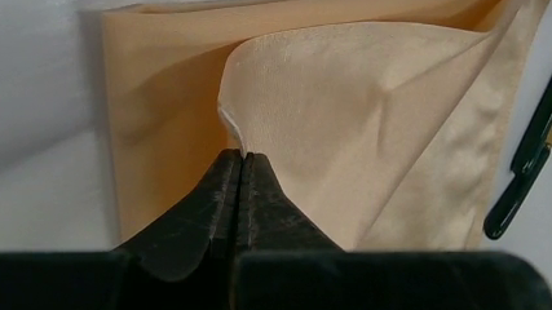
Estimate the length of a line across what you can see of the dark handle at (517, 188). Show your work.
Real span ≈ 7.9 cm
Endpoints: (487, 237), (544, 144)
Span in the image = sqrt((544 - 487)^2 + (237 - 144)^2) = 109 px
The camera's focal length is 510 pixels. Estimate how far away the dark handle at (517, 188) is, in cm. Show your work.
Distance = focal length * real span / span in the image = 510 * 7.9 / 109 = 37.0 cm
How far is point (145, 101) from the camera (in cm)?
16.7
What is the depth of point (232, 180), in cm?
11.6
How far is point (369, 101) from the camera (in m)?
0.232
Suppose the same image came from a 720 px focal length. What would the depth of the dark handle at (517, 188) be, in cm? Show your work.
Distance = focal length * real span / span in the image = 720 * 7.9 / 109 = 52.2 cm
